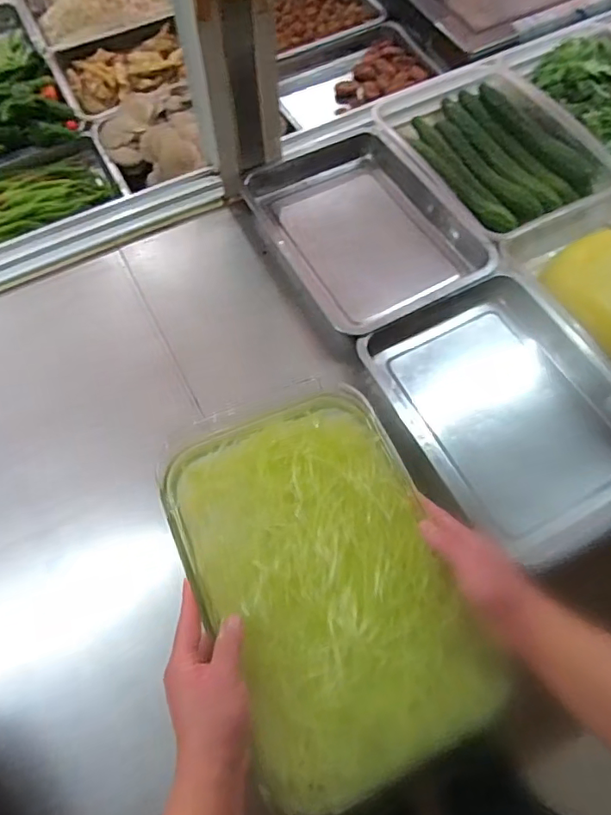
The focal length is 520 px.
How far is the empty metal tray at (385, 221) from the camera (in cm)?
80.4
